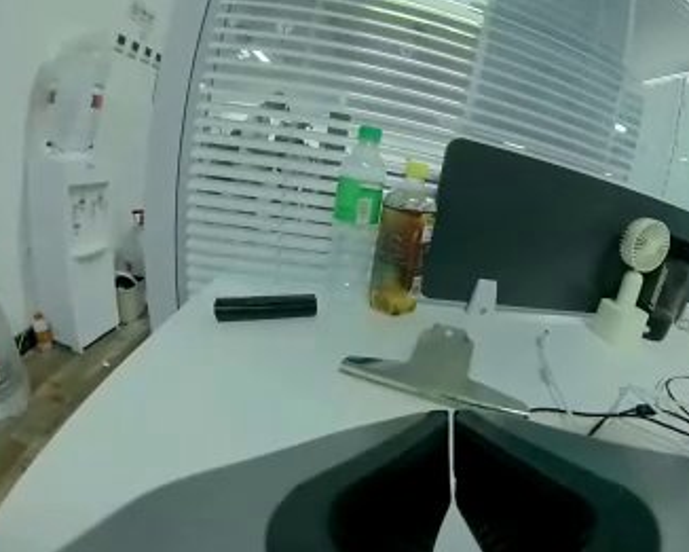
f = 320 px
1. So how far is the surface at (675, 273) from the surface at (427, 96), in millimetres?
516 millimetres.
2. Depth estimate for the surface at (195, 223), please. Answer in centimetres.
49.6 centimetres.
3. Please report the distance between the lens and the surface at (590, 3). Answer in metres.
0.344 metres.
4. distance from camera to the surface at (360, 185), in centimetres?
38.6 centimetres.
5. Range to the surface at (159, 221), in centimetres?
47.2 centimetres.
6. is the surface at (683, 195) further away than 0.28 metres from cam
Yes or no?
Yes.
